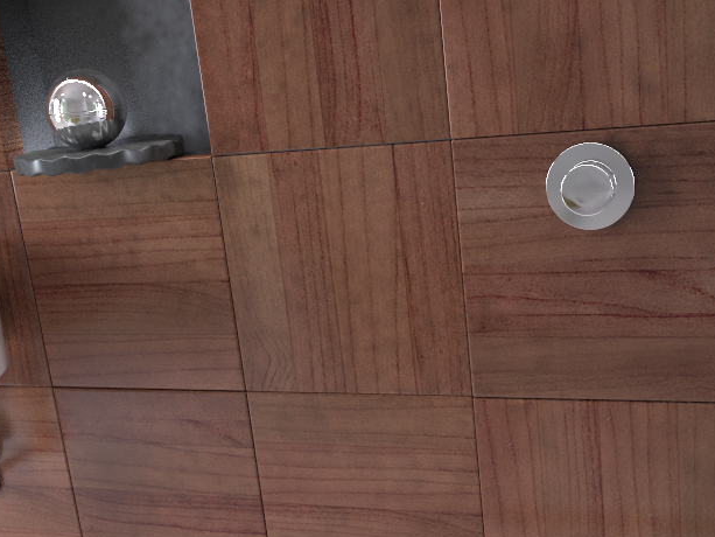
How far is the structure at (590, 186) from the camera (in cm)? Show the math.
Endpoints: (546, 186), (634, 186)
True span ≈ 9.7 cm
Span in the image = 634 - 546 = 88 px
Focal length ≈ 1030 px
Distance = focal length · true span / span in the image = 1030 · 9.7 / 88 = 113.5 cm
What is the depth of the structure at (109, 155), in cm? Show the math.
Endpoints: (13, 165), (184, 147)
True span ≈ 22.8 cm
Span in the image = √((184 - 13)² + (165 - 147)²) = 172 px
Distance = focal length · true span / span in the image = 1030 · 22.8 / 172 = 136.5 cm
